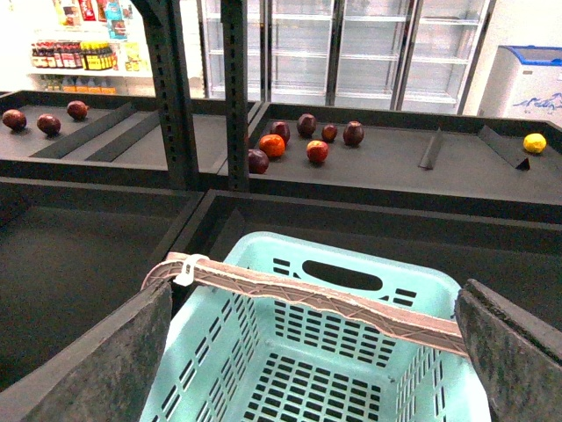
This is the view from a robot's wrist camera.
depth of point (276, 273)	0.502 meters
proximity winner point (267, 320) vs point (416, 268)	point (416, 268)
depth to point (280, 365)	0.523 meters
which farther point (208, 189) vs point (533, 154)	point (533, 154)
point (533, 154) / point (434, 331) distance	1.440 meters
